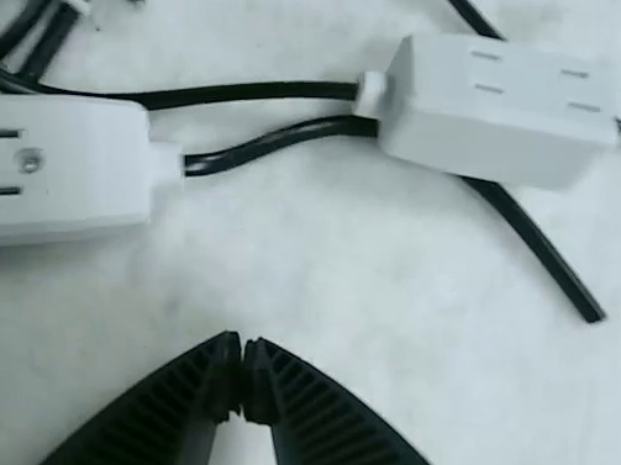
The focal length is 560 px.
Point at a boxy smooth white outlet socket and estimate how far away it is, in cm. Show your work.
Location: (479, 107)
Opposite edges: (359, 85), (619, 133)
Span in pixels = √((619 - 359)² + (133 - 85)²) = 264 px
Real span ≈ 7.3 cm
Distance = focal length × real span / span in pixels = 560 × 7.3 / 264 = 15.5 cm
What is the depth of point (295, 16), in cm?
16.6
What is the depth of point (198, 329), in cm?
15.4
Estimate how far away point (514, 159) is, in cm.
15.9
